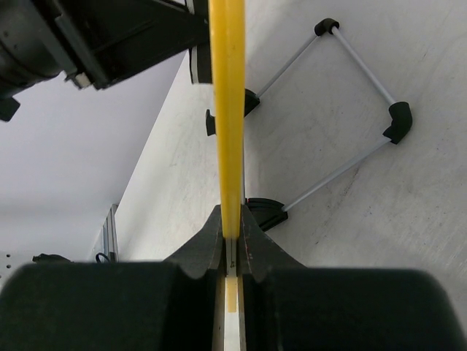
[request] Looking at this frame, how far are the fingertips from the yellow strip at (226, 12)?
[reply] ~10.8 cm
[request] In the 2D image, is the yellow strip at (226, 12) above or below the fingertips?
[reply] above
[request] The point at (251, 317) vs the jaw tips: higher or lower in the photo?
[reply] lower
